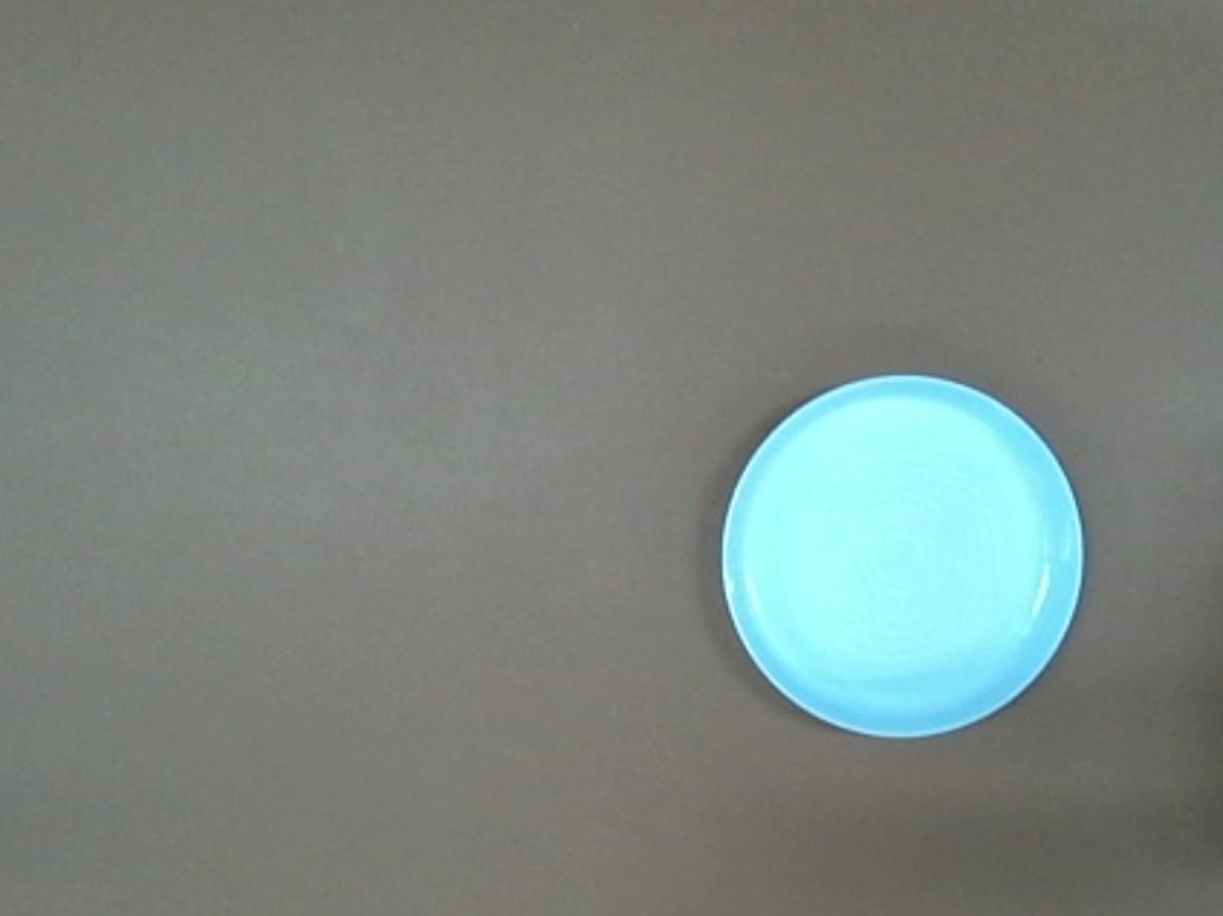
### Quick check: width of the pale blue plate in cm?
18.6 cm

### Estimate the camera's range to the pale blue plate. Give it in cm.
59.0 cm

